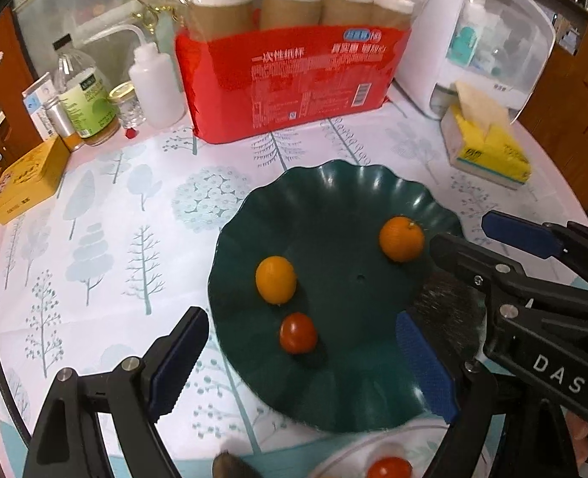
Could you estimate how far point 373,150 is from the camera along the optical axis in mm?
306

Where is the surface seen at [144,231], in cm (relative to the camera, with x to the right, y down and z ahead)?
(-15.5, -0.8, 24.1)

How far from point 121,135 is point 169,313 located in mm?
308

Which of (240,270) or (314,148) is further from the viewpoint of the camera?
(314,148)

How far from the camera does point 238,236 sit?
8.51 inches

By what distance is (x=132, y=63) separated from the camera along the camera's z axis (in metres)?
0.271

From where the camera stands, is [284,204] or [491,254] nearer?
[491,254]

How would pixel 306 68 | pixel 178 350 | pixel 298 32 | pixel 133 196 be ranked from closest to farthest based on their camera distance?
1. pixel 178 350
2. pixel 298 32
3. pixel 306 68
4. pixel 133 196

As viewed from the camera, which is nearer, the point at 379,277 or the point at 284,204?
the point at 379,277

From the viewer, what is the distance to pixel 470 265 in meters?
0.097

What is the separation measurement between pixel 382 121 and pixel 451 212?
18.7 cm

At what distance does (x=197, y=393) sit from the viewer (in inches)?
6.76

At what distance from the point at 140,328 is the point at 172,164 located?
19.4 centimetres

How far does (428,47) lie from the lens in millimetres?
259

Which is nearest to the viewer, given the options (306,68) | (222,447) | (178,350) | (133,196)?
(178,350)

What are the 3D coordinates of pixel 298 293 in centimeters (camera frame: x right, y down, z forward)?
(0.4, 4.4, 21.1)

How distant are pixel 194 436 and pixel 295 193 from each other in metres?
0.235

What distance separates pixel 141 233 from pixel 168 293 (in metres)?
0.077

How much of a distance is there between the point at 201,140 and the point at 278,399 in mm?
304

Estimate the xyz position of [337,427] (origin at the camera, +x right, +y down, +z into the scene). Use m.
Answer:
(0.029, 0.129, 0.143)

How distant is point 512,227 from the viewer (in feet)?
0.394

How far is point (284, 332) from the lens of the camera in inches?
6.99

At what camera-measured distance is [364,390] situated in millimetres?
171
